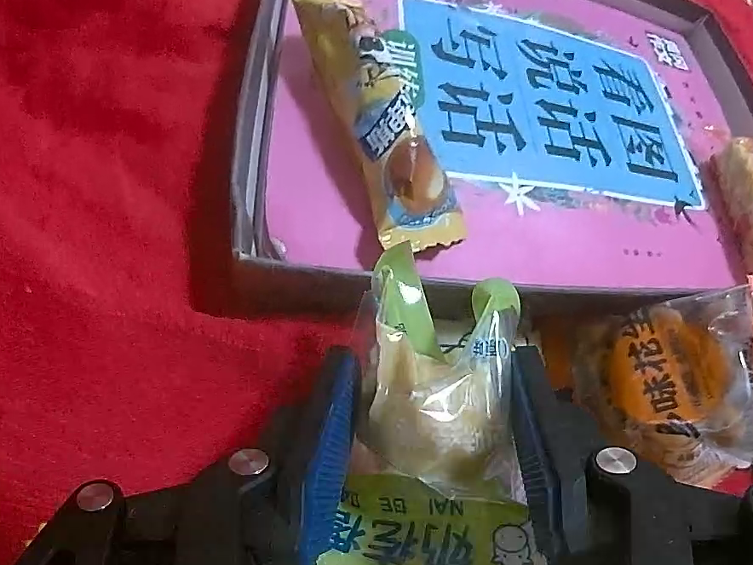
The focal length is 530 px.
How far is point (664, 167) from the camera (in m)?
0.266
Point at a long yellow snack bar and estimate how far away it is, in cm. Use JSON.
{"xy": [413, 198], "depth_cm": 17.5}
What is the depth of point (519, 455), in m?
0.094
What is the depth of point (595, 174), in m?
0.240
